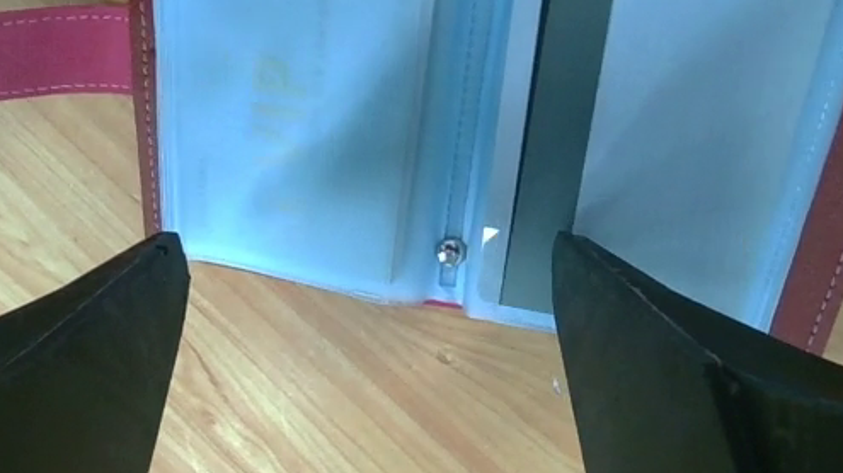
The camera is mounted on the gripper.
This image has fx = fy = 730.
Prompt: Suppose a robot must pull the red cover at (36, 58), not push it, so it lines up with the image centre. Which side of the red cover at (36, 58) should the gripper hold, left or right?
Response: right

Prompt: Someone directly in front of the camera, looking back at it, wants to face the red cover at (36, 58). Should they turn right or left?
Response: right

